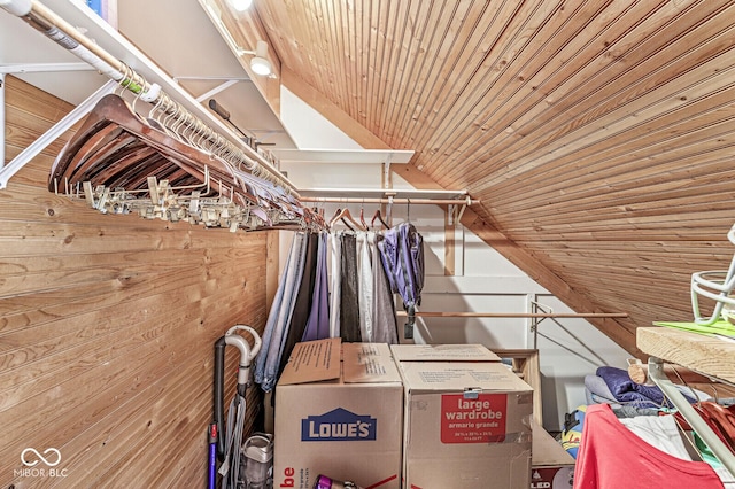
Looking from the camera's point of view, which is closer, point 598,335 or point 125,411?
point 125,411

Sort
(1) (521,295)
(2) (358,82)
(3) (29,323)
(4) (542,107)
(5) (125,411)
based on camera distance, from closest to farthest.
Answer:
(3) (29,323)
(5) (125,411)
(4) (542,107)
(2) (358,82)
(1) (521,295)

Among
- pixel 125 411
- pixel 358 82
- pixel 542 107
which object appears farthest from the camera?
pixel 358 82

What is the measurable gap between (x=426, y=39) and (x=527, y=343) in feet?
7.39

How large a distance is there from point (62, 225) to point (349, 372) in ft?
3.50

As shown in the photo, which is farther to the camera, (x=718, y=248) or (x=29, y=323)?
(x=718, y=248)

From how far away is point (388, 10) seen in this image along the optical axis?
1120mm

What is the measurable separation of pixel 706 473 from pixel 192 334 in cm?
139

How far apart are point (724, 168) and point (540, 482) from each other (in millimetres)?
1399

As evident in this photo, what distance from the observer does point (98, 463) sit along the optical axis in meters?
0.77

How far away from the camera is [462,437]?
1.24 metres

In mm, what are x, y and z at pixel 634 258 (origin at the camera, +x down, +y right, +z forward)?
(68, 1263, 1527)

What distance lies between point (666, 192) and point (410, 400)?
3.72ft

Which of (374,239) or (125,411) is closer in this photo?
(125,411)

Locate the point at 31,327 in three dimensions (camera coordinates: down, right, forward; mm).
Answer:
(157, -634, 609)

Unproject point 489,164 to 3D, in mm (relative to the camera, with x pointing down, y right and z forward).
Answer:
(-411, 629, 1661)

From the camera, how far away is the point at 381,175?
8.06 ft

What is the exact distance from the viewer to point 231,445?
1442 millimetres

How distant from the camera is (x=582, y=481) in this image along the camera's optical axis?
69 cm

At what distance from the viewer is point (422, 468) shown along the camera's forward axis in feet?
4.04

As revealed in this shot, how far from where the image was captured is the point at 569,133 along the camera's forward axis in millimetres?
1110

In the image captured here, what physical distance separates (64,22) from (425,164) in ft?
6.85

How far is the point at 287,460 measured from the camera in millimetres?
1240
